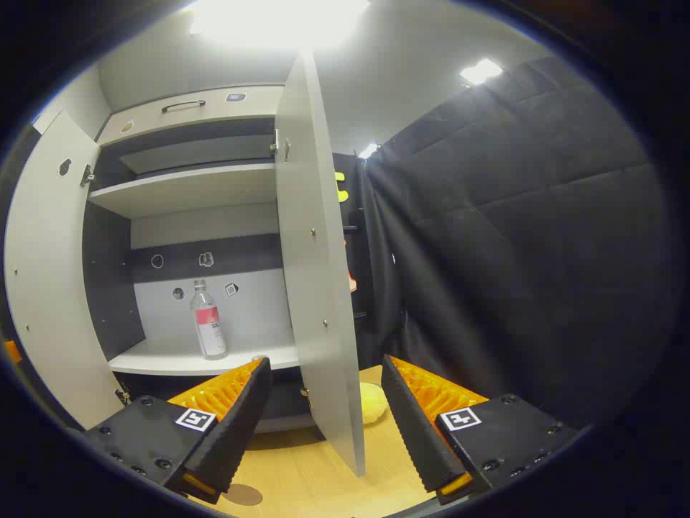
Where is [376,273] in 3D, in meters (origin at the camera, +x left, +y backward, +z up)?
(-0.135, -0.977, -0.068)

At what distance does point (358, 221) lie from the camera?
1063mm

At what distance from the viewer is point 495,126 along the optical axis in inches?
17.09

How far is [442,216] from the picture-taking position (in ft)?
2.266

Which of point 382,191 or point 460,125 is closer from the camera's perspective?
point 460,125

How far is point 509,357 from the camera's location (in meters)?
0.468

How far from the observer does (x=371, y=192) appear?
1.058m

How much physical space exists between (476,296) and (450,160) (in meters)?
0.483

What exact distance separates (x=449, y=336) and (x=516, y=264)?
365 millimetres

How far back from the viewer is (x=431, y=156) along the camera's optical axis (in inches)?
27.12

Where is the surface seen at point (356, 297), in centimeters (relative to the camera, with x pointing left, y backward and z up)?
(-4.8, -95.0, -18.3)

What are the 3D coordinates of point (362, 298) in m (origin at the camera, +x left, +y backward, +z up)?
(-0.076, -0.955, -0.191)

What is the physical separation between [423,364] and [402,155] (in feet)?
3.128

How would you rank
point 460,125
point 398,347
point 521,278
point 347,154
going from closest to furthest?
point 521,278 < point 460,125 < point 398,347 < point 347,154

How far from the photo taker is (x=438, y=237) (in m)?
0.712

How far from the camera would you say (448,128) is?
592 mm

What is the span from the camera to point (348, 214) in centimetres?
106.8

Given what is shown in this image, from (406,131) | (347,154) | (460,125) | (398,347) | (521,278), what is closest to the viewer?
(521,278)

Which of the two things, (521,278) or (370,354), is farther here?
(370,354)

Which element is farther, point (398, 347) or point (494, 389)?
point (398, 347)

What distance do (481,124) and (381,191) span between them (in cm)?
57.2

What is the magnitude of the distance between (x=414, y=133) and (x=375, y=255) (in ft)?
2.001

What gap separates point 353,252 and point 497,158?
0.714 m
